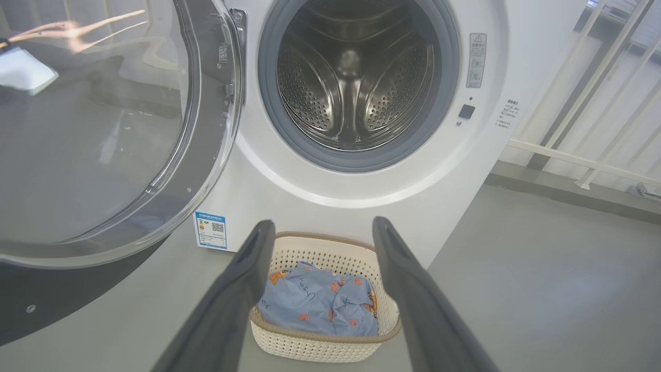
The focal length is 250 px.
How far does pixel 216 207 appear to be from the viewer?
531 mm

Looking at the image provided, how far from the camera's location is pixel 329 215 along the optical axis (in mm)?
539

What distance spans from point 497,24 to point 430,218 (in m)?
0.356

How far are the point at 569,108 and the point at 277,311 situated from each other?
160.5cm

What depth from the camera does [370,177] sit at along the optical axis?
50.8cm

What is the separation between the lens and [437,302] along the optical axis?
7.0 centimetres

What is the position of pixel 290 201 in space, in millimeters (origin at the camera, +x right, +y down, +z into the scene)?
(-80, 44, 520)

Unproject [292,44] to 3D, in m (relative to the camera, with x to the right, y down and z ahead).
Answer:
(-0.058, -0.209, 0.390)

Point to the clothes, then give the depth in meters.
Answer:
(320, 305), 0.472 meters

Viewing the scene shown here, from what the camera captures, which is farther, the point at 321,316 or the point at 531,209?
the point at 531,209

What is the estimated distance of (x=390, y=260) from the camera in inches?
3.48

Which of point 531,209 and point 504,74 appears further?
point 531,209

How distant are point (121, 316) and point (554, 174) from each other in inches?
78.11

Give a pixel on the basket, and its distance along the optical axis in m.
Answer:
(314, 349), 0.404 m

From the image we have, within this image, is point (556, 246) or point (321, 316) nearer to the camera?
point (321, 316)

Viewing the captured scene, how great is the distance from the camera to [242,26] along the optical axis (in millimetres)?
361

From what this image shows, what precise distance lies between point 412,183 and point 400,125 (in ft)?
0.388

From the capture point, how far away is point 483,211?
3.520ft

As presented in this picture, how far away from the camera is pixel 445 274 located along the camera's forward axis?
715 millimetres
